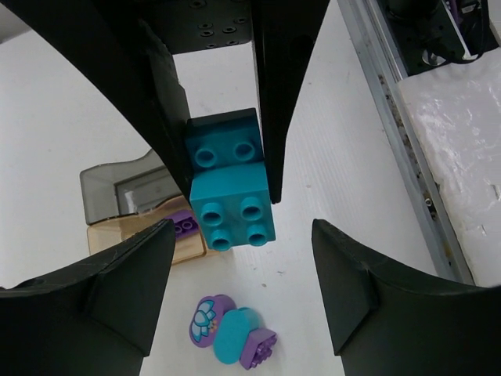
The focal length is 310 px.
**Question:** If pixel size alone were used to judge real size, would that method overestimate or underestimate the small purple studded brick @ x=186, y=226 relative to the square teal brick @ x=230, y=201?
Options: overestimate | underestimate
**Answer:** underestimate

**Question:** If the small purple studded brick @ x=186, y=226 and the square teal brick @ x=230, y=201 were slid sideways until both sat on one line of sight from the camera, which would be hidden behind the other, the small purple studded brick @ x=186, y=226 or the square teal brick @ x=230, y=201?
Options: the small purple studded brick | the square teal brick
**Answer:** the small purple studded brick

